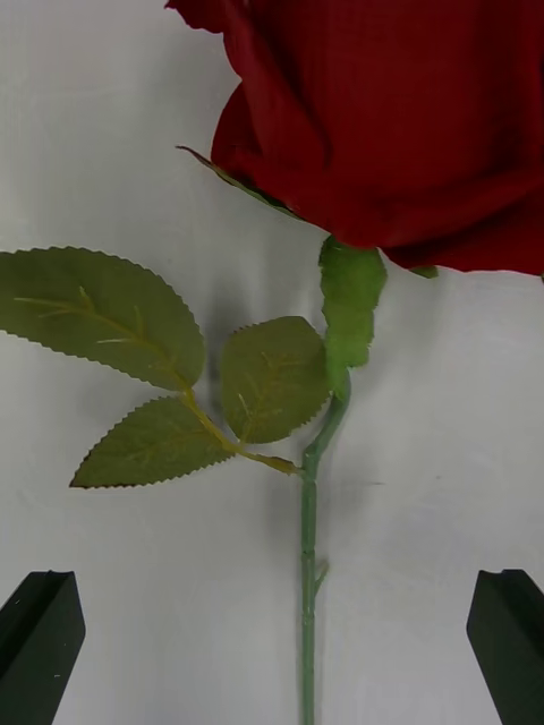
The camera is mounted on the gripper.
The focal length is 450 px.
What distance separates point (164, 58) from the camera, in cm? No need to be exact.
Point (164, 58) sits about 12 cm away.
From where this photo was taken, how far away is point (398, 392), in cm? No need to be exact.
About 14 cm.
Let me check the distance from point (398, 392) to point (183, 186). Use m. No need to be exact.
0.09 m or so.
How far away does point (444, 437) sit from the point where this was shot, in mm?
Maybe 149 mm.
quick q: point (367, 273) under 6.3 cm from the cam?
Nope
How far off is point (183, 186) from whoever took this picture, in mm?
131 mm or so.
